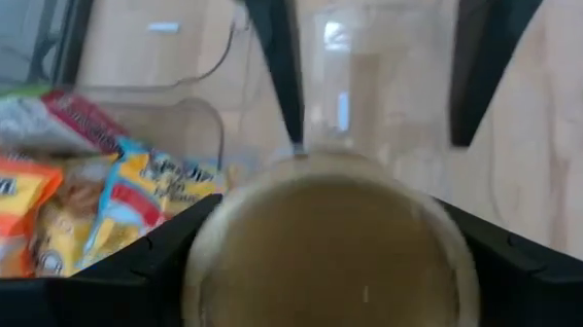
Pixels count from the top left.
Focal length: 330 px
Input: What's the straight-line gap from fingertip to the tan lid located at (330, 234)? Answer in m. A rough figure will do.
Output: Approx. 0.04 m.
